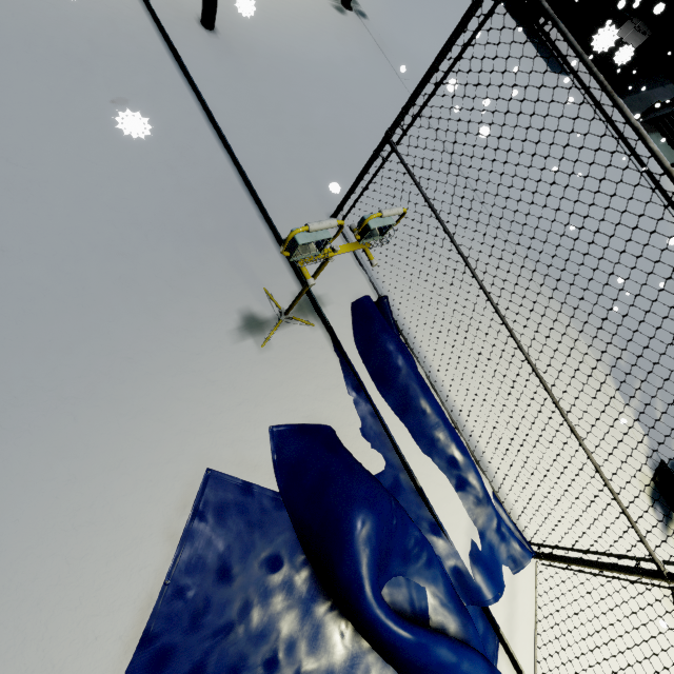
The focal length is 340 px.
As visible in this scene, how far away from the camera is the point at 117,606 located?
254cm

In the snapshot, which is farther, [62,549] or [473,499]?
[473,499]

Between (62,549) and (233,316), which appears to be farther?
(233,316)

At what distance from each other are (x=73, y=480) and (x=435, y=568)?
360 centimetres

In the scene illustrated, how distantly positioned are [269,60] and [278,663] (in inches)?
313

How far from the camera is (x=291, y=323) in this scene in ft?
13.6

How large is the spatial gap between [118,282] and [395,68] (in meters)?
7.86

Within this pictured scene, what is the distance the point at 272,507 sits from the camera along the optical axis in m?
3.25

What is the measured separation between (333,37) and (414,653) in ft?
32.3

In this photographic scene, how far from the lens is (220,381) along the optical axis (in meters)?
3.50

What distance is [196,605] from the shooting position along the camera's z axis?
2.71 m

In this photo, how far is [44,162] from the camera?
3.51m

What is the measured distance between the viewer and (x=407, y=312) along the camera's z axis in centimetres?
492

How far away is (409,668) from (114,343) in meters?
3.95

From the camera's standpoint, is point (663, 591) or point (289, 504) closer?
point (289, 504)

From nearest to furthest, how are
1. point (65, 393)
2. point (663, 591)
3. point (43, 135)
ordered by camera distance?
point (65, 393)
point (43, 135)
point (663, 591)

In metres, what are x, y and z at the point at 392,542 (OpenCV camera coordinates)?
(0.56, 2.10, 3.44)

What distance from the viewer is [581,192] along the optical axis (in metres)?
11.3

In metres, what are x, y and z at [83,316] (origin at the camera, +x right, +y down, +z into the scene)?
(-2.36, -0.19, 3.15)

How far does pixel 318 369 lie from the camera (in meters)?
4.07

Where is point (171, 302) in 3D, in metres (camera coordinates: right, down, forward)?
(-1.75, -0.36, 3.56)

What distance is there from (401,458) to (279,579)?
1.79 metres

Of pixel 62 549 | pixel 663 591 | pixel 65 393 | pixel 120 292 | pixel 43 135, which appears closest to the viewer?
pixel 62 549
